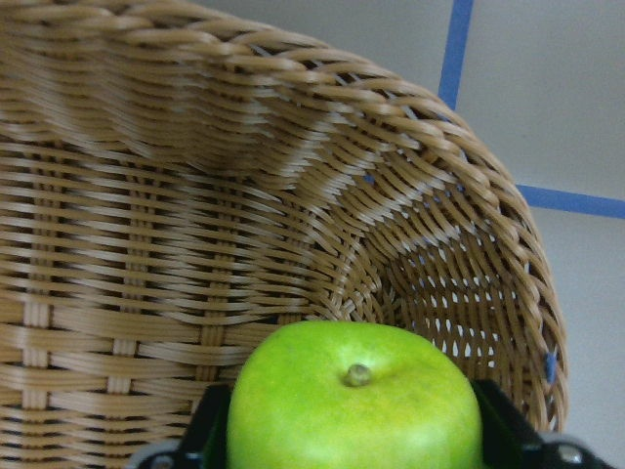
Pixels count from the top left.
| offset to the green apple at (333, 395), gripper frame | Left 0.01 meters; up 0.02 meters; back 0.03 meters |
